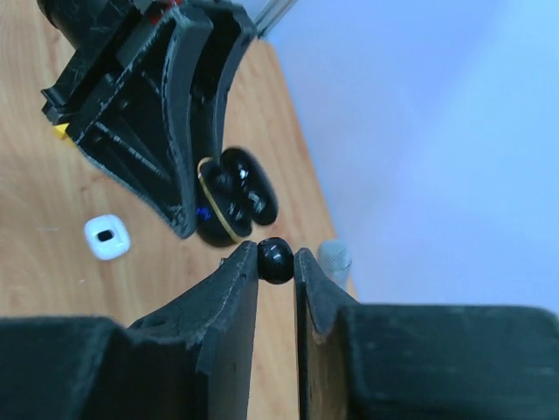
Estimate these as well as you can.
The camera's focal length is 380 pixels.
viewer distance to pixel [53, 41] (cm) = 52
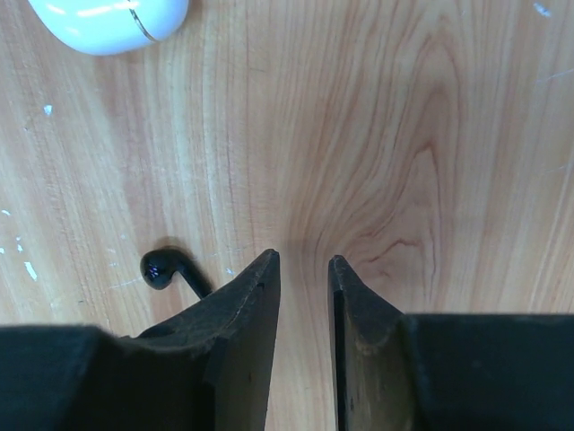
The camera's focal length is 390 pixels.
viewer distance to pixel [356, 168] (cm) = 15
